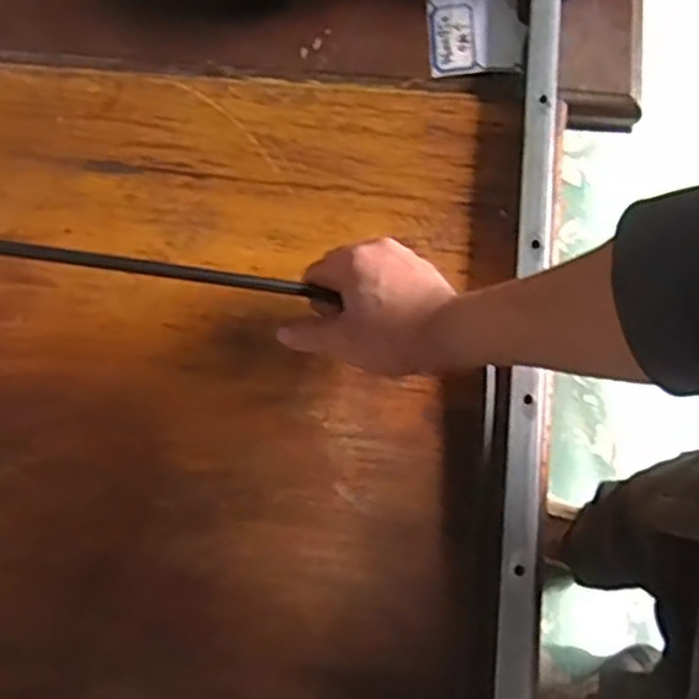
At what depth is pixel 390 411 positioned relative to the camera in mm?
652

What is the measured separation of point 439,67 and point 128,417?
41.1cm

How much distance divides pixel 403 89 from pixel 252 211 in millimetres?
176

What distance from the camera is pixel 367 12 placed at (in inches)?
28.22

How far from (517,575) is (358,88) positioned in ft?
1.45

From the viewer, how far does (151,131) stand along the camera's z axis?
2.382ft

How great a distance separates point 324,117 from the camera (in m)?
0.71

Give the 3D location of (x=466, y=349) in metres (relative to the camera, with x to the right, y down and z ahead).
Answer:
(0.079, 0.000, 0.525)

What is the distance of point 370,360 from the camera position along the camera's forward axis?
562mm

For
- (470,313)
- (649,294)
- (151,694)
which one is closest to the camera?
(649,294)

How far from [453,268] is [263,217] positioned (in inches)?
6.80

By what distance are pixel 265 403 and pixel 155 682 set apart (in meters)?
0.23

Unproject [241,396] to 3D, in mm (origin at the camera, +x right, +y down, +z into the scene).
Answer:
(-90, 39, 678)

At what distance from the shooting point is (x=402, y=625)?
2.076ft

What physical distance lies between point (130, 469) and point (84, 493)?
0.135 feet

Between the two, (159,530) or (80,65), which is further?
(80,65)

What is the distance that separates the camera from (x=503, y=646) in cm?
59.3

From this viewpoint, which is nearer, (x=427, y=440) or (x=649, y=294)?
(x=649, y=294)

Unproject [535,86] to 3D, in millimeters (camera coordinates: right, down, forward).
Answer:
(162, -228, 670)

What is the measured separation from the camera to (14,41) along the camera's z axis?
755mm

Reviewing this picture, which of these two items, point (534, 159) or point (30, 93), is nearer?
point (534, 159)

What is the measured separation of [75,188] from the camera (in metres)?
0.73

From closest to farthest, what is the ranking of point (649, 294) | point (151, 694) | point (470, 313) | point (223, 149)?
point (649, 294), point (470, 313), point (151, 694), point (223, 149)
